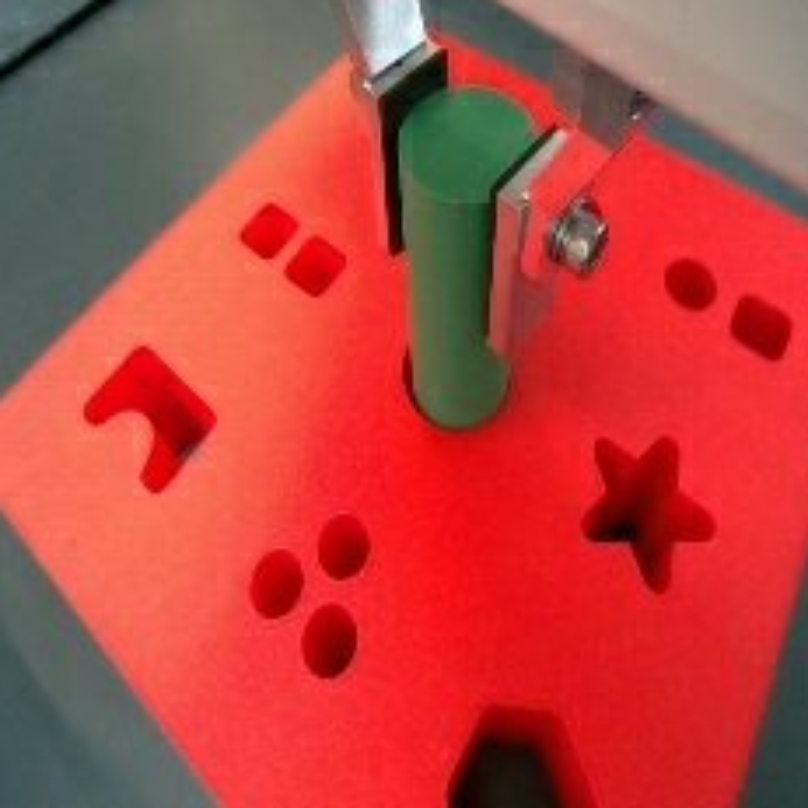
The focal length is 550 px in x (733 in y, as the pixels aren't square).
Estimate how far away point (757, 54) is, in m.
0.064
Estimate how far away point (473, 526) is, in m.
0.158
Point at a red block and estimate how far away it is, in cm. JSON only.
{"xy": [323, 596], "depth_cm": 15.1}
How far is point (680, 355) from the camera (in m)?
0.180
